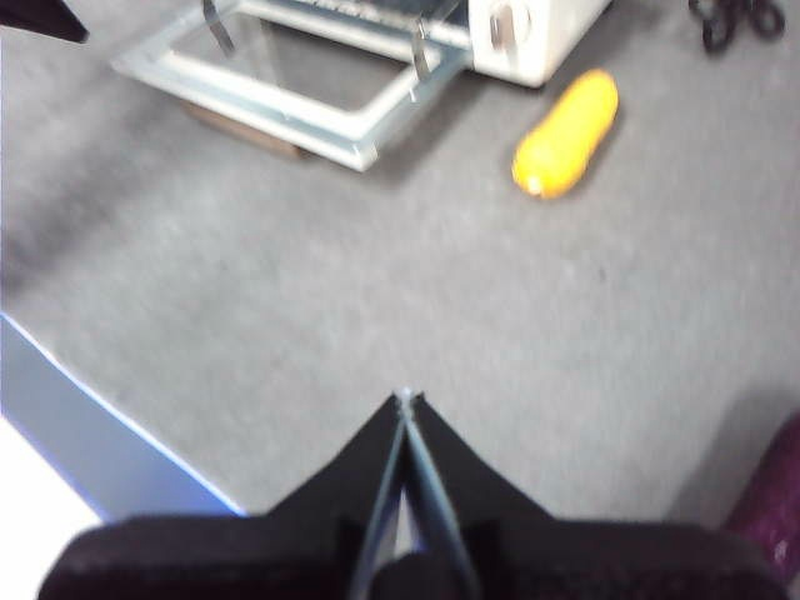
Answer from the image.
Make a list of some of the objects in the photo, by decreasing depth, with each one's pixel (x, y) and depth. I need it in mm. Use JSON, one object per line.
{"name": "white toaster oven", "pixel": [214, 55], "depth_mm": 577}
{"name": "brown wooden block", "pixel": [224, 124], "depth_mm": 513}
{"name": "yellow squash", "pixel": [555, 155], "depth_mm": 396}

